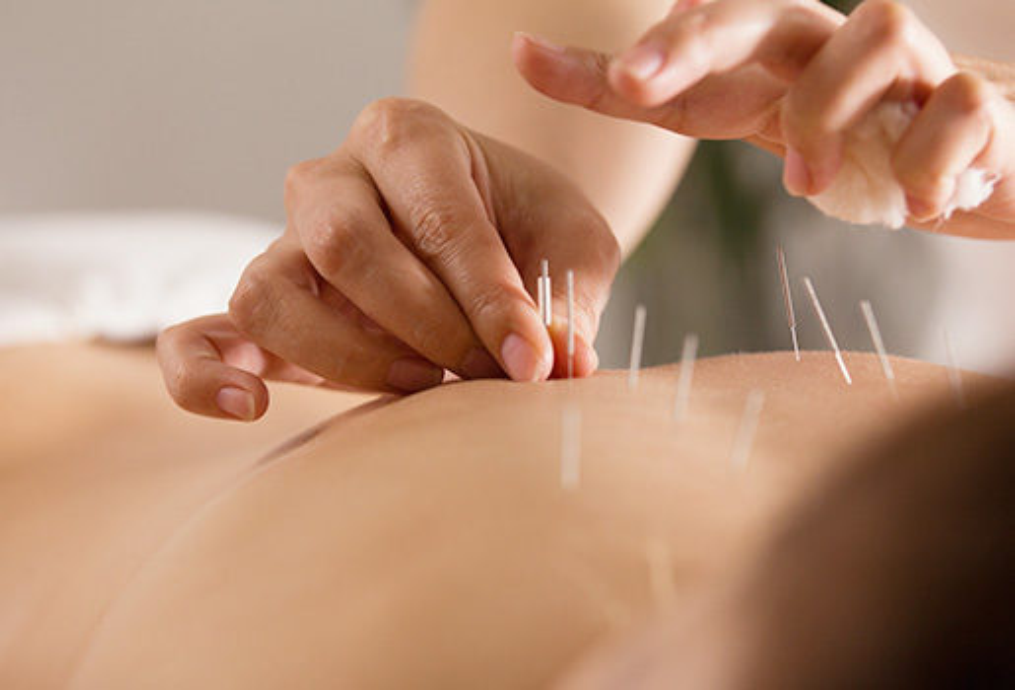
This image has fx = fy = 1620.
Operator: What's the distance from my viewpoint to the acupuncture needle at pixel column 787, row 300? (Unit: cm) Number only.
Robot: 47.0
